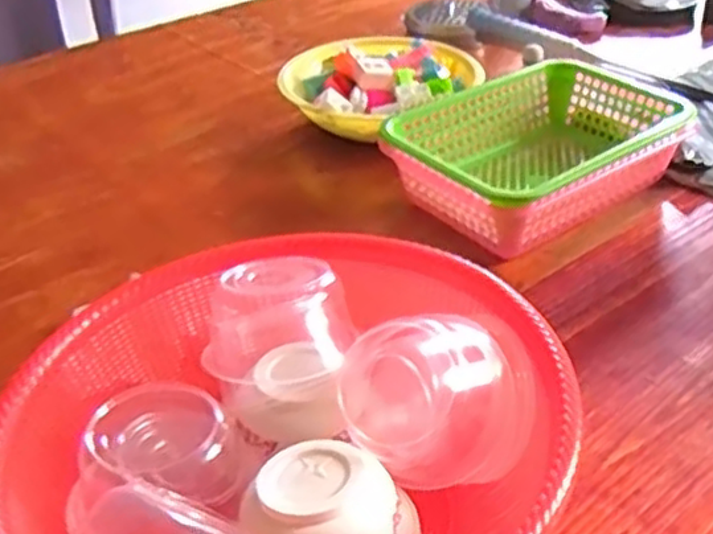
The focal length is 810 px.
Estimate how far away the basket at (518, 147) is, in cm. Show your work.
Endpoints: (432, 216), (677, 94)
Actual span: about 29.8 cm
Apparent span = sqrt((677 - 432)^2 + (216 - 94)^2) = 274 px
Distance from the camera = focal length * actual span / apparent span = 810 * 29.8 / 274 = 88.1 cm
